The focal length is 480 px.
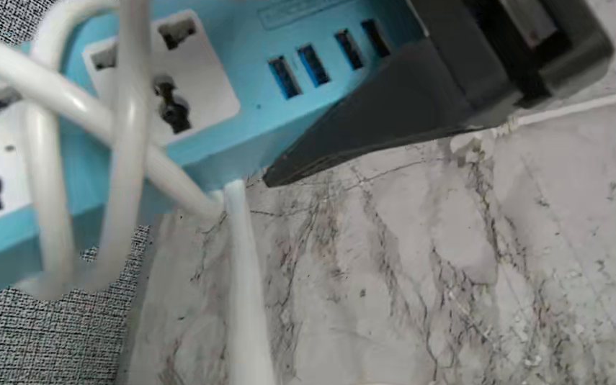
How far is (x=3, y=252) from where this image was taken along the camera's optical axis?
105 mm

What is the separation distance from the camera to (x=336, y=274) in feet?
1.544

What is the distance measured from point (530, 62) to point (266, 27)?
0.223 ft

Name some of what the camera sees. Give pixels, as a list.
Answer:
- cord [252,317]

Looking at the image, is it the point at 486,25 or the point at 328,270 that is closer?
the point at 486,25

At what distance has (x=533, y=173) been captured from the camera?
41.6cm

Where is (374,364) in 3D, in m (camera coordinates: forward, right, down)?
(0.435, 0.054, 0.137)

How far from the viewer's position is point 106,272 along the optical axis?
0.385 feet

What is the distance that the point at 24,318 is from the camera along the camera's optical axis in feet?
1.634

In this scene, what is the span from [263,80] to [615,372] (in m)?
0.347

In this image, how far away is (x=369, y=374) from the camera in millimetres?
434

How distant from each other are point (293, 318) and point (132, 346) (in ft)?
0.720

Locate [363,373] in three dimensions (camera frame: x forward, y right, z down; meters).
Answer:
(0.437, 0.045, 0.145)

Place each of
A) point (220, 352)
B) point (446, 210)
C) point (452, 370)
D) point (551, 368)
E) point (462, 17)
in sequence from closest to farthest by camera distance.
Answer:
point (462, 17)
point (551, 368)
point (452, 370)
point (446, 210)
point (220, 352)

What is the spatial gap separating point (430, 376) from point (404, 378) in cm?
2.1

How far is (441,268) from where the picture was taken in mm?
429

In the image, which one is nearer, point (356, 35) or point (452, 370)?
point (356, 35)

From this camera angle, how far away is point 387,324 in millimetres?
437
